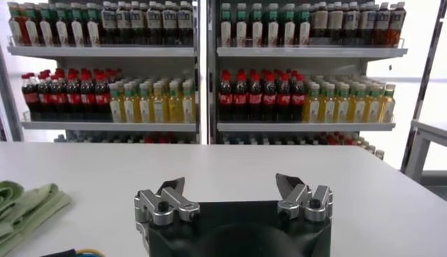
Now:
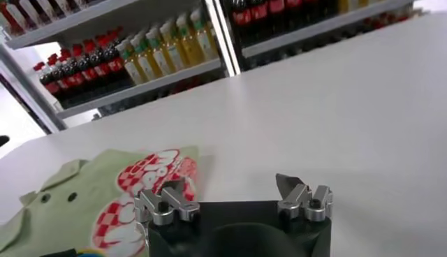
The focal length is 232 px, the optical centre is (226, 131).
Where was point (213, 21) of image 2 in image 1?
[201, 93]
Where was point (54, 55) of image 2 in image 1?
[48, 71]
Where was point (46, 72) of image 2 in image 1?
[32, 83]
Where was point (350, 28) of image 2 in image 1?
[309, 136]
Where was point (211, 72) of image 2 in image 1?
[185, 134]
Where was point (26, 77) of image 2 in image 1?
[7, 80]
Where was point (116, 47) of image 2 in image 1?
[109, 85]
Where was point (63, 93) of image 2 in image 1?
[40, 106]
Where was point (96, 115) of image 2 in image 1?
[61, 136]
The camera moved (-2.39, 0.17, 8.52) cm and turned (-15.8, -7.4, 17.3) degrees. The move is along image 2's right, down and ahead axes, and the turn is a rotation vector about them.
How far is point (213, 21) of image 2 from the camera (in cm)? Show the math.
In image 1: (201, 93)
Lens distortion: small
With the camera's turn undone = (201, 93) rotated by (15.8, 7.4, -17.3) degrees = (209, 30)
Disparity in y = 30 - 21 = 9 px, too small to triangulate
Estimated depth ≈ 84.4 cm
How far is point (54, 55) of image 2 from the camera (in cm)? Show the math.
In image 1: (48, 71)
Lens distortion: small
With the camera's turn undone = (48, 71) rotated by (15.8, 7.4, -17.3) degrees = (61, 60)
Disparity in x = 61 - 54 = 7 px, too small to triangulate
Estimated depth ≈ 119.5 cm
